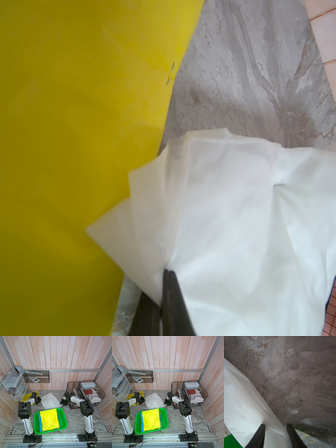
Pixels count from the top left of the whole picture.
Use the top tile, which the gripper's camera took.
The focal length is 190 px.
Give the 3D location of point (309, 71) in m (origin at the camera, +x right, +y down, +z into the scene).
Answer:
(0.154, -0.099, 0.213)

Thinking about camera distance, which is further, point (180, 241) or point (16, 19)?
point (180, 241)

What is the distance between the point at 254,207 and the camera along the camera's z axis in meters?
0.138

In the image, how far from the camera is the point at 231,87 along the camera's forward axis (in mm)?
143

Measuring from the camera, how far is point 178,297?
0.240ft

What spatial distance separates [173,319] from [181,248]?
4.1cm

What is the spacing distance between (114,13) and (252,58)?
0.115 metres

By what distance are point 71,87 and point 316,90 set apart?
26.6 cm

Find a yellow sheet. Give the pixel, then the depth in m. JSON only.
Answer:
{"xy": [12, 146], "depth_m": 0.070}

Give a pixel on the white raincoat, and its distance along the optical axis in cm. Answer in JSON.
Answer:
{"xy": [245, 218], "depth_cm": 13.1}

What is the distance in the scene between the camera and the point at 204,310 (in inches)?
4.29

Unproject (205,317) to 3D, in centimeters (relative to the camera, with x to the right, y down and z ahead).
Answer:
(2.2, 8.2, 11.0)

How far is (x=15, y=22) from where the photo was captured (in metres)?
0.066

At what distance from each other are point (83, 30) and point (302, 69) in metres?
0.220

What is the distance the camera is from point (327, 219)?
7.77 inches

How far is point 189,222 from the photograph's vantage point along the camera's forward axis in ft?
0.351

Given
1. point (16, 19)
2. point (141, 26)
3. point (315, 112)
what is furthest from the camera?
point (315, 112)

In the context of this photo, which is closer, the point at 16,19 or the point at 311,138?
the point at 16,19

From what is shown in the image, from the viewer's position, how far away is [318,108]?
0.240m
